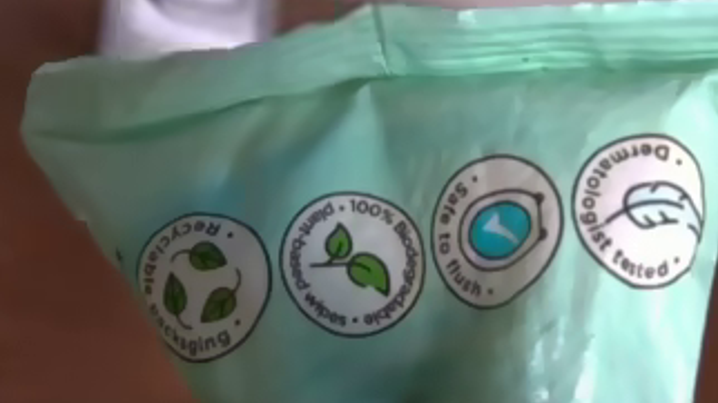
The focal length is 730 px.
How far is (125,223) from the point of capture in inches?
3.12

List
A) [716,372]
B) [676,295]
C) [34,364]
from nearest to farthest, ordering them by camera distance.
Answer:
[676,295], [34,364], [716,372]

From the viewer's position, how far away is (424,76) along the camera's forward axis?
73 mm

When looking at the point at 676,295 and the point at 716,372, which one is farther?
the point at 716,372

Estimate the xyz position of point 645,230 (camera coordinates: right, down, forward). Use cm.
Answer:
(2.7, 0.3, 6.4)

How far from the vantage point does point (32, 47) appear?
0.492 metres

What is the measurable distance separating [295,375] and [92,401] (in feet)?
1.267

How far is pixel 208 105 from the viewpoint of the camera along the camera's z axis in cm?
7.8

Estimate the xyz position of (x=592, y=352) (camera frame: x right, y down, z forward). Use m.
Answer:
(0.021, 0.014, 0.063)

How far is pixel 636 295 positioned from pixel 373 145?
29 millimetres

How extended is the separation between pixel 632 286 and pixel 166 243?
46 millimetres

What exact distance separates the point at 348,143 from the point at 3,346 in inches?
15.57

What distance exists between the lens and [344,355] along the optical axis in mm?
69

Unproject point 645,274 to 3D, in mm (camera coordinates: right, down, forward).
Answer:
(26, 7, 63)

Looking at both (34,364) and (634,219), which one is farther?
(34,364)

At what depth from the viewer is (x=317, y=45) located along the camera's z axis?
76 millimetres

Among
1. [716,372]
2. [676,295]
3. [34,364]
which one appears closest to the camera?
[676,295]

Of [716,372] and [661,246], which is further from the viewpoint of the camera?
[716,372]

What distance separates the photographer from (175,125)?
0.080 meters

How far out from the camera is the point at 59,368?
1.377 ft

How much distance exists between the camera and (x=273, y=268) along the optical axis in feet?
0.238
